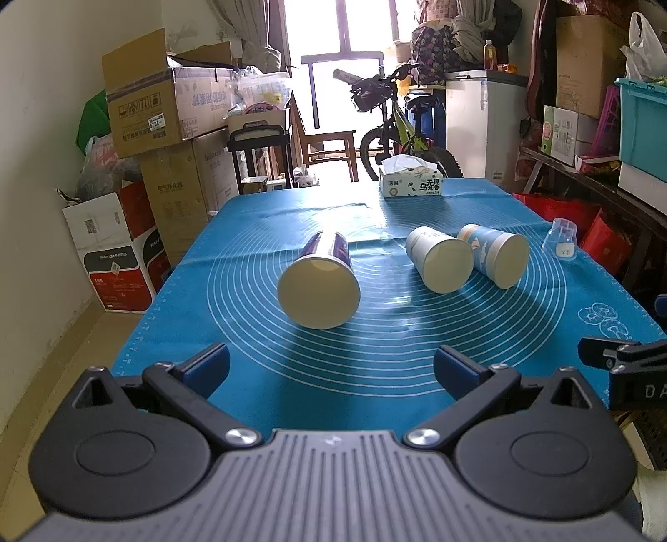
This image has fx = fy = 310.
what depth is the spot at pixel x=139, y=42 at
57.8 centimeters.

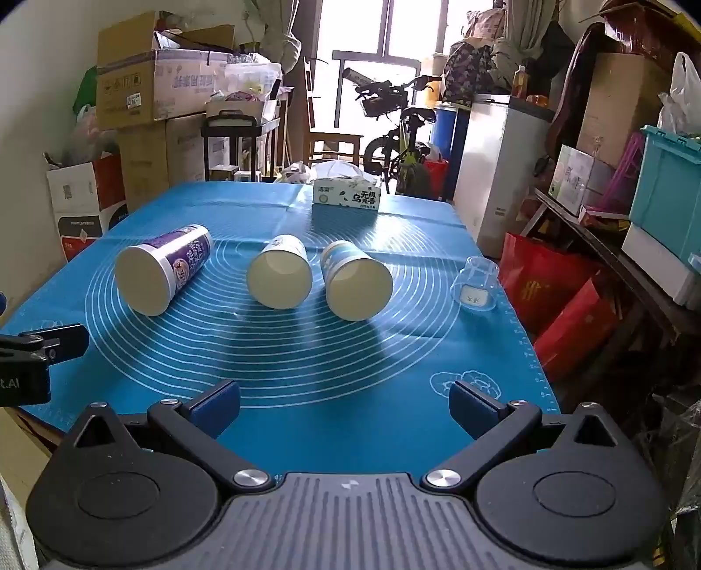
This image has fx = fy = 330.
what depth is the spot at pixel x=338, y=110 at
281.0 centimeters.

